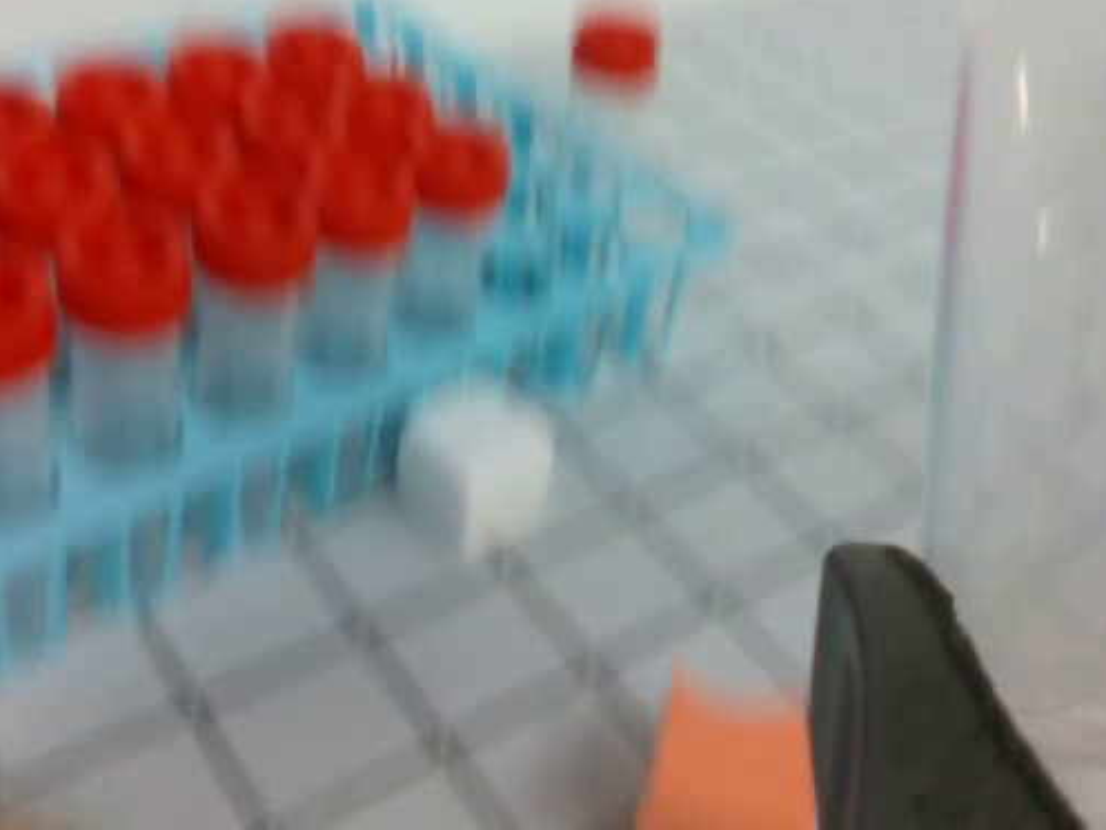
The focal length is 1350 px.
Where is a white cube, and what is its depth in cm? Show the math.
Pixel: (477, 446)
Edges: (427, 532), (526, 400)
Span in the image = √((526 - 427)² + (532 - 400)²) = 165 px
Actual span ≈ 5.2 cm
Depth = focal length · actual span / span in the image = 1350 · 5.2 / 165 = 42.5 cm
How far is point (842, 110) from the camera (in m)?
0.751
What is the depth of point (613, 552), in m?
0.430
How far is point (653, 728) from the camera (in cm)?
37.6
